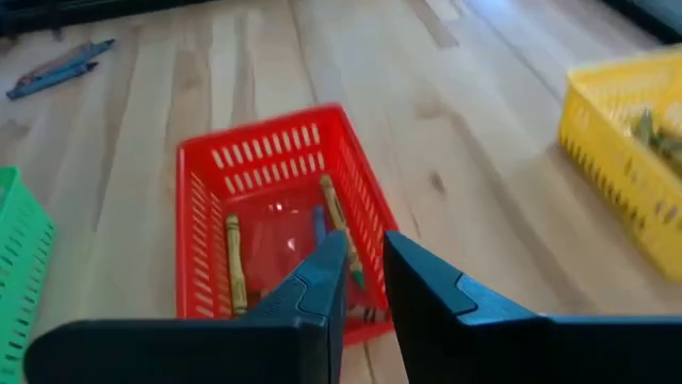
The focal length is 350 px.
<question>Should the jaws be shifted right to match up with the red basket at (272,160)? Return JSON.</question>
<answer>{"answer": false}</answer>
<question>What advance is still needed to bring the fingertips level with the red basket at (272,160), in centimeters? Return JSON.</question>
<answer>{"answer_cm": 14.8}</answer>
